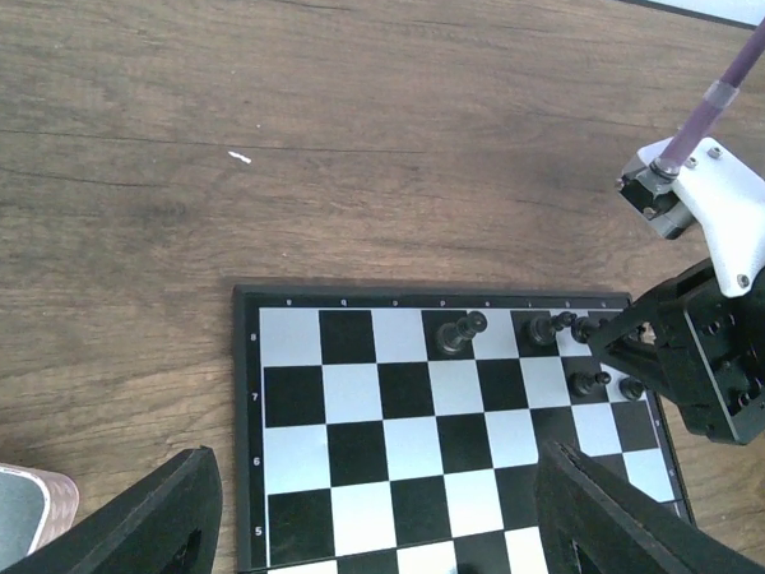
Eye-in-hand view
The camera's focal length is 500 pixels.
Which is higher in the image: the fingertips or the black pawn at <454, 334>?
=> the black pawn at <454, 334>
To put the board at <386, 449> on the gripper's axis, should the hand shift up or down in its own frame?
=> down
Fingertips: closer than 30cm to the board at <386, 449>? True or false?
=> true
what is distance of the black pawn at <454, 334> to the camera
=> 29.1cm
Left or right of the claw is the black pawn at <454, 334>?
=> right
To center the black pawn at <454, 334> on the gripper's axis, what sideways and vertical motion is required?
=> 4.5cm to the right, 7.3cm down
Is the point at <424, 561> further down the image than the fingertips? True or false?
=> true
